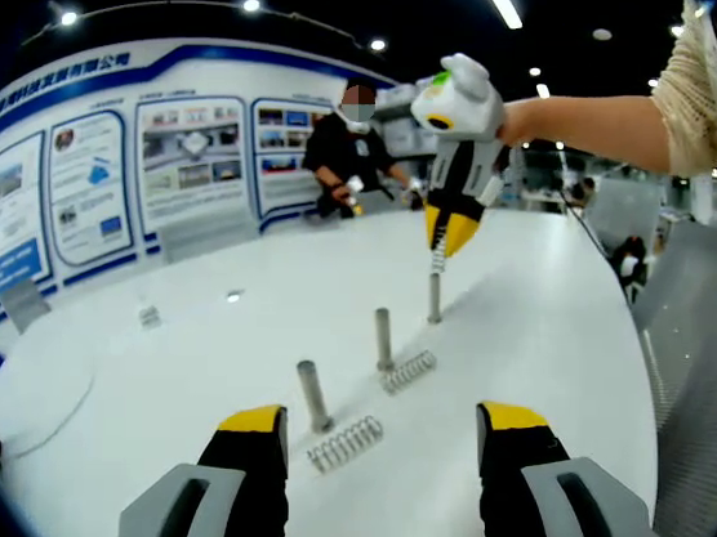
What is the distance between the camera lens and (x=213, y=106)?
1742 millimetres

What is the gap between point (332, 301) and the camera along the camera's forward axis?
394mm

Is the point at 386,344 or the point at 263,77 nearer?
the point at 386,344

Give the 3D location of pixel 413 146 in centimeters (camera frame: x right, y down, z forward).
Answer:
(55.7, -129.2, 263.3)

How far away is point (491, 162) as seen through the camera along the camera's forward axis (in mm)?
224

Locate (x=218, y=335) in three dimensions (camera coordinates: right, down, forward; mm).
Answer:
(-184, 85, 317)

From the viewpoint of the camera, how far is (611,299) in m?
0.284

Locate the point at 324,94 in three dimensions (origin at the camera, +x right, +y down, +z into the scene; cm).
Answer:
(-39.3, -186.9, 250.0)

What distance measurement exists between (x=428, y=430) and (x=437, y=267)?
0.171 metres

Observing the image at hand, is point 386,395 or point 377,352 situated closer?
point 386,395

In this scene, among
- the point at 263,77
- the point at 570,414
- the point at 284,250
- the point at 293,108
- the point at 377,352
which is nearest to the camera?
the point at 570,414

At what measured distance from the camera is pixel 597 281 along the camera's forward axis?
0.355 m

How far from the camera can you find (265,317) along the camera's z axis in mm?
362

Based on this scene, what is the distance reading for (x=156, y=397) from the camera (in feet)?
0.641

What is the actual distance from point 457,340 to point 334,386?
135mm

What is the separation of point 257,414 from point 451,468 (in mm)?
121

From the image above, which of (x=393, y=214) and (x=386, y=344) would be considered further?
(x=393, y=214)

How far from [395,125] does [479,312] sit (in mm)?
3018

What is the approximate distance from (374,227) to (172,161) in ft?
5.660

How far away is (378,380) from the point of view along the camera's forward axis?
22.2 cm

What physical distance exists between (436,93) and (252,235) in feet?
3.426

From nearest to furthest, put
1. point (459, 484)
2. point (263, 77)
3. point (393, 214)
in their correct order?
point (459, 484), point (393, 214), point (263, 77)

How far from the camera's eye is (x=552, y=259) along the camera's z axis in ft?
1.620
